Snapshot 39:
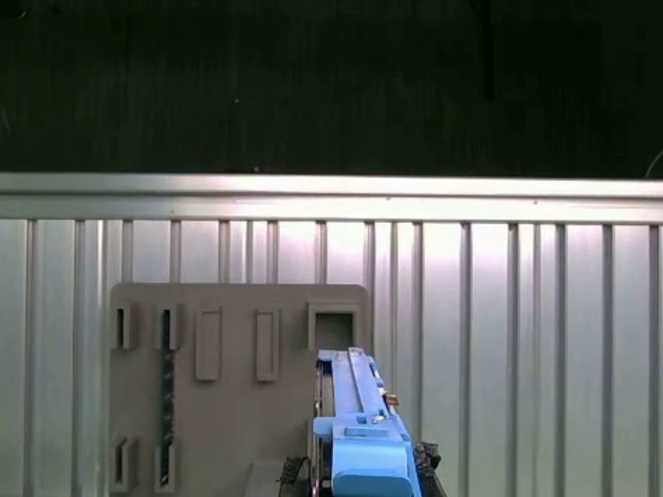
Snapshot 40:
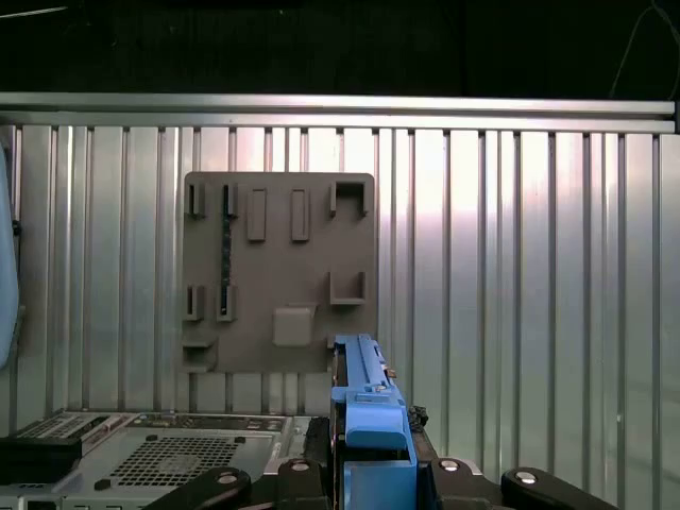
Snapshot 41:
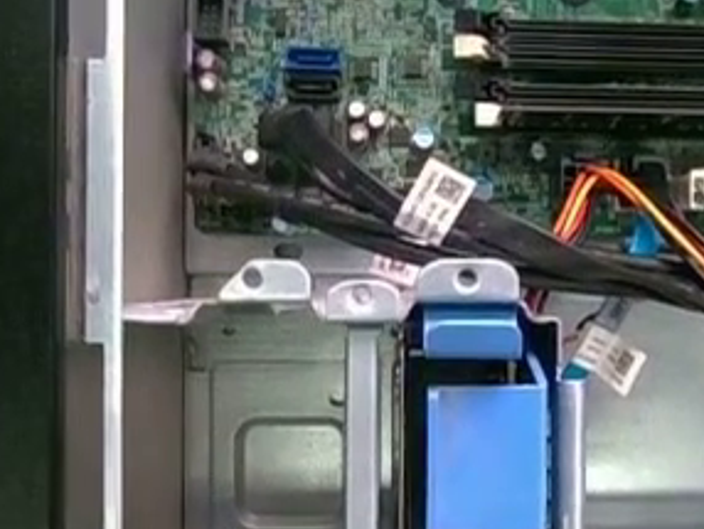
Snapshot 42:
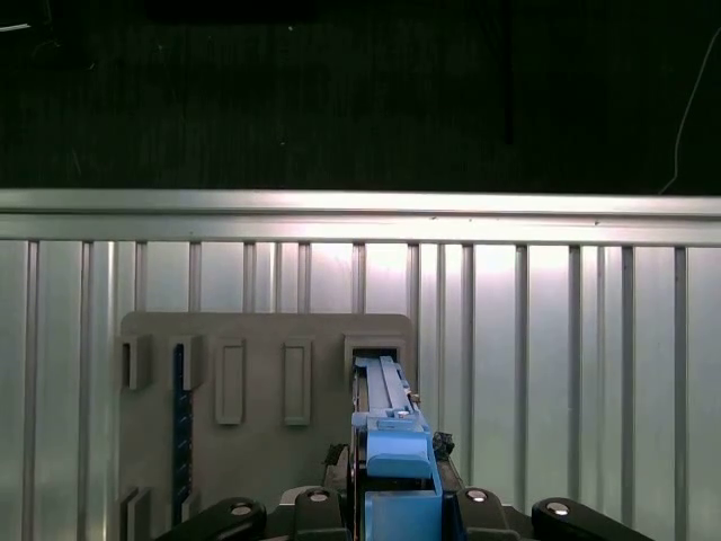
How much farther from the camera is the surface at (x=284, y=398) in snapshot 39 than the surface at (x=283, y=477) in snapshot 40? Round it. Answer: 33 centimeters
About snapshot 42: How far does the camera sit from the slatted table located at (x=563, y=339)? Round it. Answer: 33 centimeters
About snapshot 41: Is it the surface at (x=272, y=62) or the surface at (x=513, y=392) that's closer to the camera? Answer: The surface at (x=513, y=392)
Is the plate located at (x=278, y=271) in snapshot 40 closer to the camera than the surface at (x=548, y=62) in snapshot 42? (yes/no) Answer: Yes
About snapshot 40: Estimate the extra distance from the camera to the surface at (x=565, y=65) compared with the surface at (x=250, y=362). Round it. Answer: 85 centimeters
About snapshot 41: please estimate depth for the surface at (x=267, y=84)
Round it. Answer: 31 centimeters
